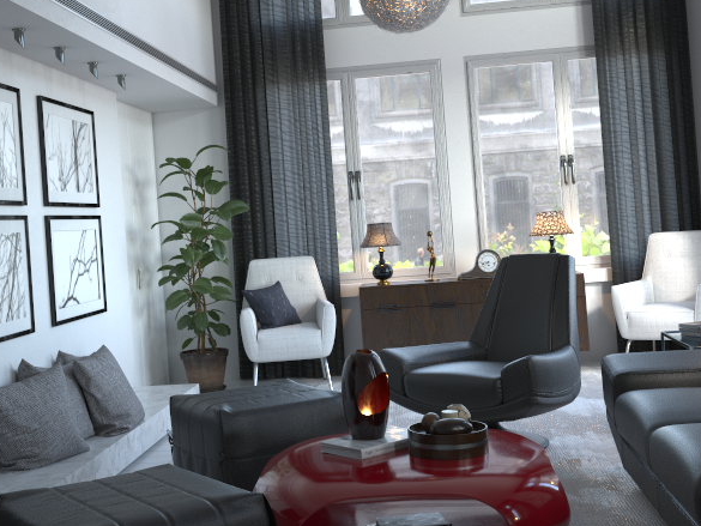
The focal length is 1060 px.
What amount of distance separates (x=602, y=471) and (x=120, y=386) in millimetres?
2142

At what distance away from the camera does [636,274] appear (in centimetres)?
701

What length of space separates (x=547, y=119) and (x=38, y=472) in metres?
4.36

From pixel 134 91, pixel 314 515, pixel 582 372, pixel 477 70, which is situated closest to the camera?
pixel 314 515

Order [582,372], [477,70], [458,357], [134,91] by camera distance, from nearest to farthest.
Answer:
[458,357] → [134,91] → [582,372] → [477,70]

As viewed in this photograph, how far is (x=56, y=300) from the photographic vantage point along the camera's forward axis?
16.3ft

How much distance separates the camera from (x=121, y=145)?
6.58m

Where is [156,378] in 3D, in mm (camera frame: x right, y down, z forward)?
(-1299, 768, 7083)

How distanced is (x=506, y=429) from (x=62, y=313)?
6.99 ft

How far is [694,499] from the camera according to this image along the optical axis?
278cm

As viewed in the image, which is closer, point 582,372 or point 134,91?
point 134,91

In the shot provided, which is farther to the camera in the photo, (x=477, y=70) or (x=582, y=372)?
(x=477, y=70)

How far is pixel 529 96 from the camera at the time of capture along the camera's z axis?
23.5 feet

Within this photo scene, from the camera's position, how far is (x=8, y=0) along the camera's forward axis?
3.63 m

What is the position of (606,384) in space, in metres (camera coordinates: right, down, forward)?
(0.98, 0.46, 4.15)

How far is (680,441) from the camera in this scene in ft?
9.93

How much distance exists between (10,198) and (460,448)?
2.34 metres

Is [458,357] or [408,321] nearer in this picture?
[458,357]

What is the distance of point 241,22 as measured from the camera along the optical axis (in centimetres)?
716

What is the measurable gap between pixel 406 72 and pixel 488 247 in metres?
1.30

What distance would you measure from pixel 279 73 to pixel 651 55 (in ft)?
7.97

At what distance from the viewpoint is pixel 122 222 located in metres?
6.16

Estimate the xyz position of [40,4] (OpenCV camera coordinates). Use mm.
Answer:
(-1175, -980, 3923)
